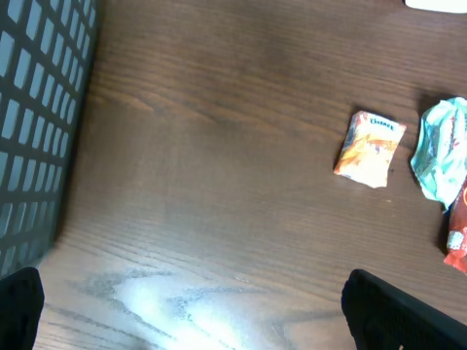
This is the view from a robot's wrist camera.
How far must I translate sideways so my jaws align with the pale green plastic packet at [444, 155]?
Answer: right by 26.6 centimeters
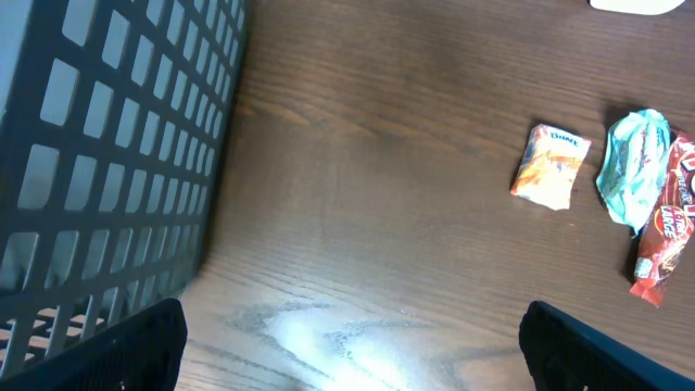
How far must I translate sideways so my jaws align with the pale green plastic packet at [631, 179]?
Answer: right by 26.6 centimeters
